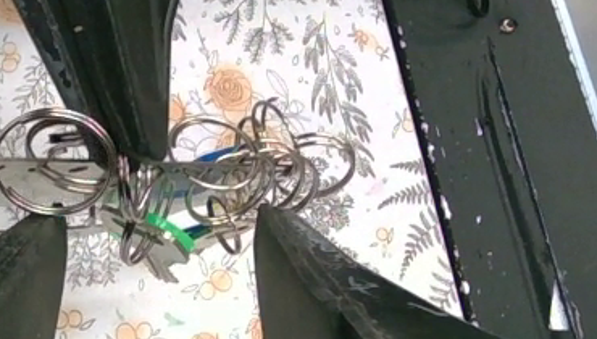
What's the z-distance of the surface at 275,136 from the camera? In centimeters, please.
42.3 centimeters.
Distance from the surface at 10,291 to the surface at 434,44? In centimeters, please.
41.8 centimeters.
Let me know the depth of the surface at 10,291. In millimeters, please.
90 millimeters.
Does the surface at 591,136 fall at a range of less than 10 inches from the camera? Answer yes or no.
No.
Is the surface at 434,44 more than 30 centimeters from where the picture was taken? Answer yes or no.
Yes.
